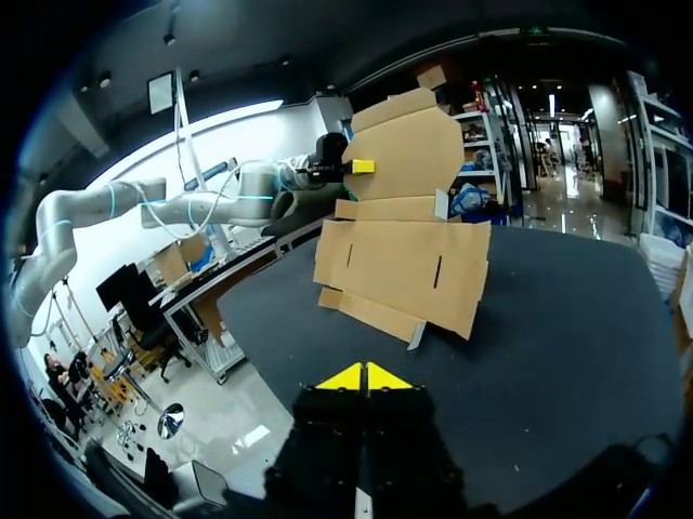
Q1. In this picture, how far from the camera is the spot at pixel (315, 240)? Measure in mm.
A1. about 961 millimeters

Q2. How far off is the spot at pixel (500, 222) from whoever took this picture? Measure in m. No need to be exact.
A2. about 2.08 meters

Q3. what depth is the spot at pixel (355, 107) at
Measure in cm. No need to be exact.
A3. about 331 centimeters

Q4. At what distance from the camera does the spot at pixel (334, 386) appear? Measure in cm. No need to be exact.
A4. about 9 centimeters

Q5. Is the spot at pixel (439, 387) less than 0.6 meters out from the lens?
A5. yes

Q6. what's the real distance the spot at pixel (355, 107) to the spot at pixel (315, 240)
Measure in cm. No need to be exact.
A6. about 377 centimeters

